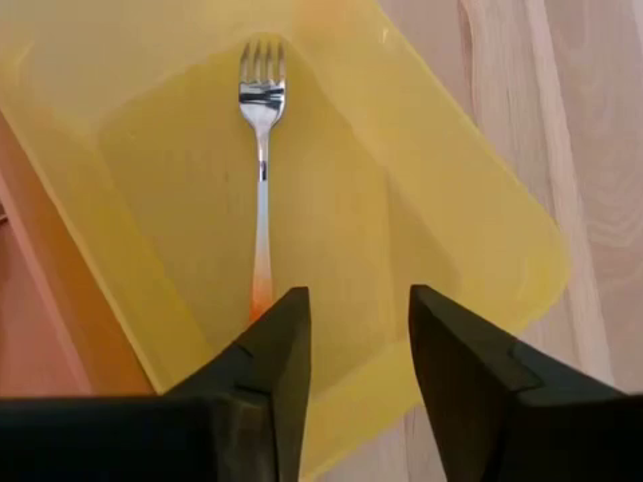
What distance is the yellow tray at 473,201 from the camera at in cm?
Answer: 20.6
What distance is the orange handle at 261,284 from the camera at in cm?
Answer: 19.3
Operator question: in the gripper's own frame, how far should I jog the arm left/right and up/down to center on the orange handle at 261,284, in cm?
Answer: left by 3.3, down by 2.9
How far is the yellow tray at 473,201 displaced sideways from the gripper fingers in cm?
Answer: right by 6.6
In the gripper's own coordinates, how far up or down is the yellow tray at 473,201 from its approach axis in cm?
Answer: up by 0.2
